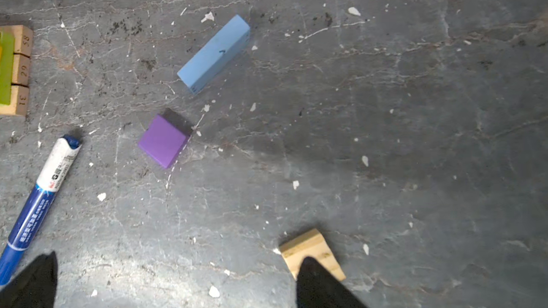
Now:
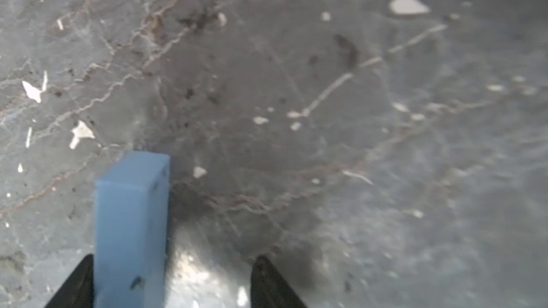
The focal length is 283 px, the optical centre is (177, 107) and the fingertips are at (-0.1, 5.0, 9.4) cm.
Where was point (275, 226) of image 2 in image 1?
[278, 79]
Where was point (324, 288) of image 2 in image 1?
[290, 111]
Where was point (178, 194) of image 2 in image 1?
[242, 54]
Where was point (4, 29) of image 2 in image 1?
out of view
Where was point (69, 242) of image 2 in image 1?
[181, 62]
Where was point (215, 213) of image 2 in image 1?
[255, 67]
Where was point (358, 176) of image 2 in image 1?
[318, 68]
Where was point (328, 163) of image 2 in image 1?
[308, 59]
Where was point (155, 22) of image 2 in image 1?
out of view
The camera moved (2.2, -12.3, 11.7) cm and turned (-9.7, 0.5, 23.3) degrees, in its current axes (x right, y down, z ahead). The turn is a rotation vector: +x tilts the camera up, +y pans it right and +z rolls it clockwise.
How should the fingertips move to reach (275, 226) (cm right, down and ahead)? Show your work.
Match in image 1: (278, 79)
Lens distortion: small
Without the rotation = (278, 79) rotated by (9.7, -0.5, -23.3) degrees = (250, -9)
Disparity in y = -9 - 226 = -235 px
Pixels from centre = -9 - 107 = -116 px
Depth = (focal length × move down - pixels from centre × move ahead) / disparity = (283 × (-12.3) - (-116) × 11.7) / (-235) = (-3480.9 - (-1357.2)) / (-235) = -2123.7 / (-235) = 9.0 cm
Right of the camera ≈ 3.1 cm
Down from the camera ≈ 3.6 cm
From the fingertips = (right, down, depth) - fingertips = (3.1, 3.6, 9.0) - (-0.1, 5.0, 9.4) = (3.2, -1.4, -0.4) cm
Between the fingers? maybe
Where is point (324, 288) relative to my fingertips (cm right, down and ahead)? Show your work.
Match in image 1: (290, 111)
Lens distortion: small
Without the rotation = (290, 111) rotated by (9.7, -0.5, -23.3) degrees = (272, 18)
Disparity in y = 18 - 288 = -270 px
Pixels from centre = 18 - 107 = -89 px
Depth = (focal length × move down - pixels from centre × move ahead) / disparity = (283 × (-12.3) - (-89) × 11.7) / (-270) = (-3480.9 - (-1041.3)) / (-270) = -2439.6 / (-270) = 9.0 cm
Right of the camera ≈ 4.7 cm
Down from the camera ≈ 5.4 cm
From the fingertips = (right, down, depth) - fingertips = (4.7, 5.4, 9.0) - (-0.1, 5.0, 9.4) = (4.8, 0.4, -0.4) cm
Between the fingers? maybe
